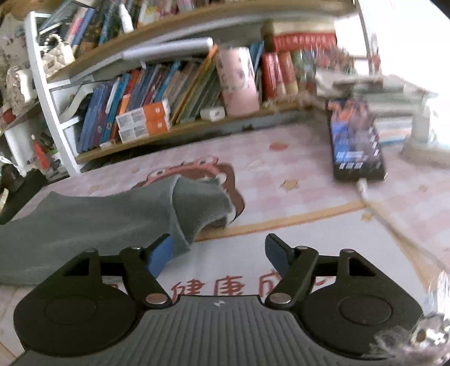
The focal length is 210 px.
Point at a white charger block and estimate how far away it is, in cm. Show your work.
Position in the image: (216, 113)
Opposite edges: (200, 115), (225, 113)
Span in pixels = √((225 − 200)² + (115 − 113)²) = 25 px
Actual span ≈ 6.2 cm
Depth = focal length × actual span / span in pixels = 210 × 6.2 / 25 = 52.1 cm
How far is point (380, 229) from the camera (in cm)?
15.8
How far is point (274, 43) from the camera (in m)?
0.456
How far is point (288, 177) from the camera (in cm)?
27.6
